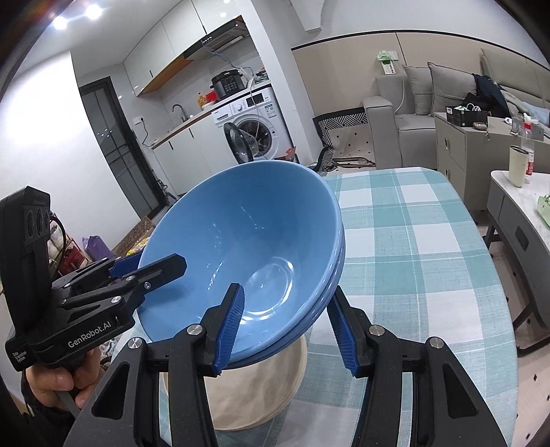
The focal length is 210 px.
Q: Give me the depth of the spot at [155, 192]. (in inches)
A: 91.7 inches
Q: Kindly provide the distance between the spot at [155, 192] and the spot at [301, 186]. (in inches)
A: 110.6 inches
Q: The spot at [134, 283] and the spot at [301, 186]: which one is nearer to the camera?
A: The spot at [134, 283]
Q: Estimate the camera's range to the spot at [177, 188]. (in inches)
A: 100.7 inches
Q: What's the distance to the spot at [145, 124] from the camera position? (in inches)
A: 79.4 inches
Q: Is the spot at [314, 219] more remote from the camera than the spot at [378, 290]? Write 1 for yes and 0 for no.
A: 0
